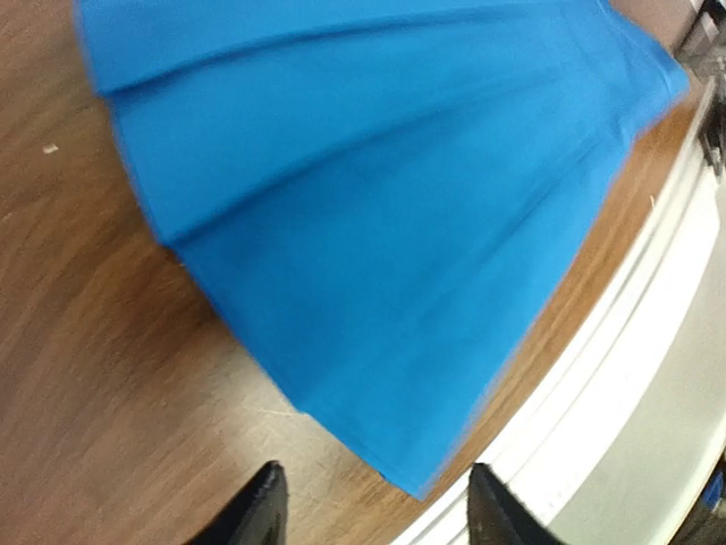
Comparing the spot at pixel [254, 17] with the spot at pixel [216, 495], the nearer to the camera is the spot at pixel [254, 17].
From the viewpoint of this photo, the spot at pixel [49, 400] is 133 mm away.
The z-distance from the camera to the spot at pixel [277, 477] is 85 mm.
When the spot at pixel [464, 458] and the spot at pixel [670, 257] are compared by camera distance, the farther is the spot at pixel [670, 257].
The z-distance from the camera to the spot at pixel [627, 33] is 228 mm.
